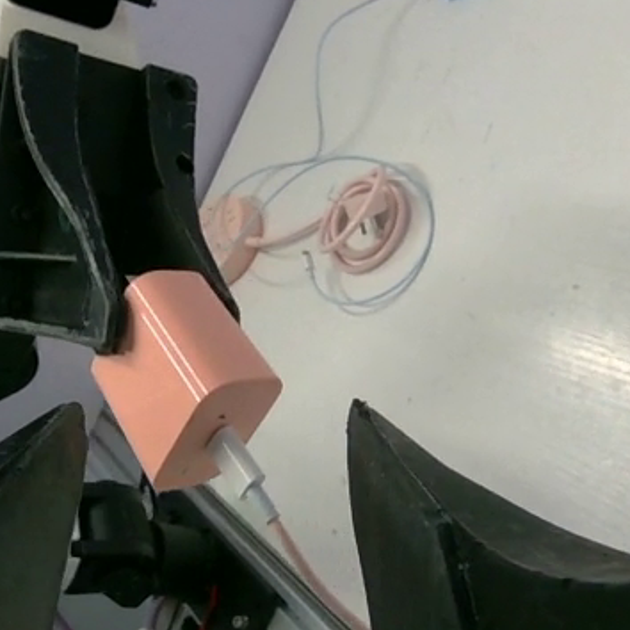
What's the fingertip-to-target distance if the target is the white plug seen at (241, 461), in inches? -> About 1.1 inches.
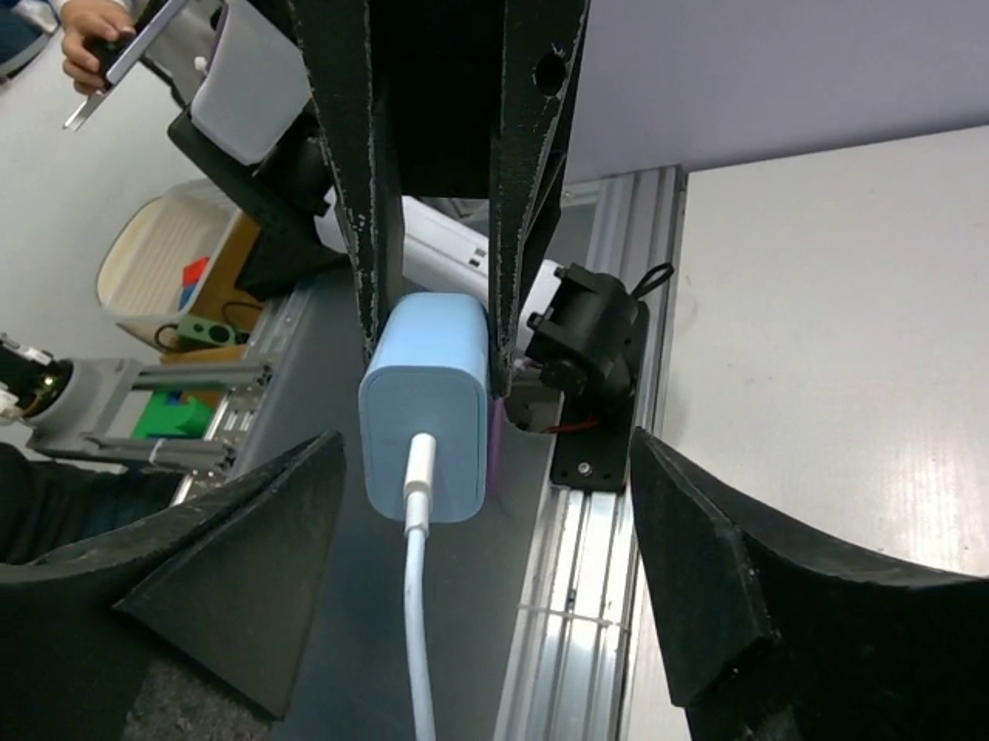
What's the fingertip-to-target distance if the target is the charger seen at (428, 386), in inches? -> About 1.1 inches.
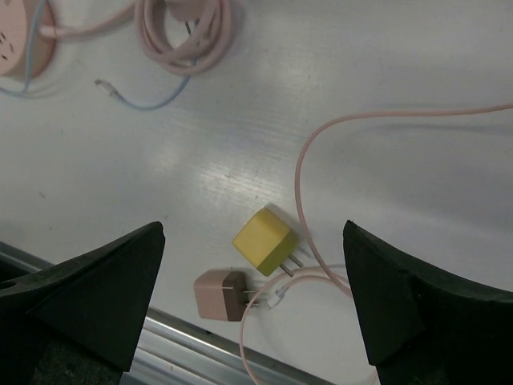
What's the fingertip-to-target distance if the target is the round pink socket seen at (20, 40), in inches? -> About 12.3 inches.
